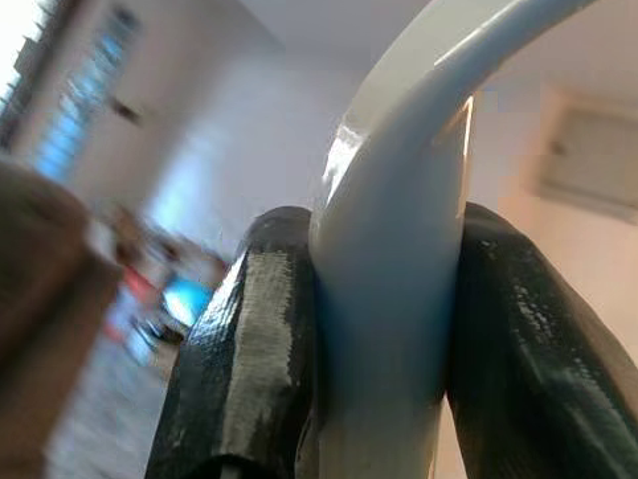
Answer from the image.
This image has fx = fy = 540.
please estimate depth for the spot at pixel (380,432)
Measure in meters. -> Roughly 0.085 m
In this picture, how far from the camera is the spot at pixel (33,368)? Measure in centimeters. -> Roughly 82.7 cm
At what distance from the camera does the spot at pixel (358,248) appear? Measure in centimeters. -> Roughly 6.7 cm
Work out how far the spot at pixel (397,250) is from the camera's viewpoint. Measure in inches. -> Roughly 2.6 in
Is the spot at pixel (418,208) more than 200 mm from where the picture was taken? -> No
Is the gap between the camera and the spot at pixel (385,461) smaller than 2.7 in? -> No
